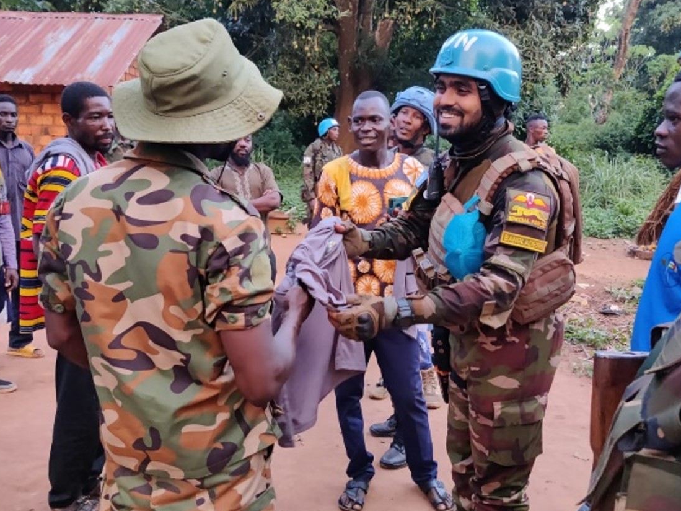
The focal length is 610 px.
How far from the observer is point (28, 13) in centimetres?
1160

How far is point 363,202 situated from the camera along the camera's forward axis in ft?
12.5

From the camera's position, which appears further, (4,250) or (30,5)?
(30,5)

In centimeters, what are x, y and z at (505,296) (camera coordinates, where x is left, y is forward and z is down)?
(-57, 207, 14)

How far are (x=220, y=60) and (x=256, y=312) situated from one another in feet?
2.09

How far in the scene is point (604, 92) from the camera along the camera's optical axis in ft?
67.0

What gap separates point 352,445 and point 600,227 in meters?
10.5

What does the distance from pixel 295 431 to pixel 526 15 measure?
1344 centimetres

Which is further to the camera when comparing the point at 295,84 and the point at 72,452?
the point at 295,84

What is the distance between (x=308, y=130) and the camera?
16777 millimetres

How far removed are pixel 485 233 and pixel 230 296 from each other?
3.81ft

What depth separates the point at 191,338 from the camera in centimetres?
153

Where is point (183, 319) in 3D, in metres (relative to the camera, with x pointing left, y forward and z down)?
(0.39, 1.52, 0.16)

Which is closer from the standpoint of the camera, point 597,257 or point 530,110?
point 597,257

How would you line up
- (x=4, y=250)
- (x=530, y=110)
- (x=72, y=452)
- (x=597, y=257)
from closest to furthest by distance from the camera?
1. (x=72, y=452)
2. (x=4, y=250)
3. (x=597, y=257)
4. (x=530, y=110)

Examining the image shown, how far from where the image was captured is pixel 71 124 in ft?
11.1

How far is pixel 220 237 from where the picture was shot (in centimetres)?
146

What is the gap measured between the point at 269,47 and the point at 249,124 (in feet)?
46.3

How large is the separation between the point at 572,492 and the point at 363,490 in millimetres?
1247

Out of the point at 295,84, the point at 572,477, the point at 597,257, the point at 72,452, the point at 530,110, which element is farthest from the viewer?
the point at 530,110

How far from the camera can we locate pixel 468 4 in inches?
569

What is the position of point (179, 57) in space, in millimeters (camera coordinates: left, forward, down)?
(388, 1492, -478)

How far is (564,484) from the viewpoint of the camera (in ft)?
11.8
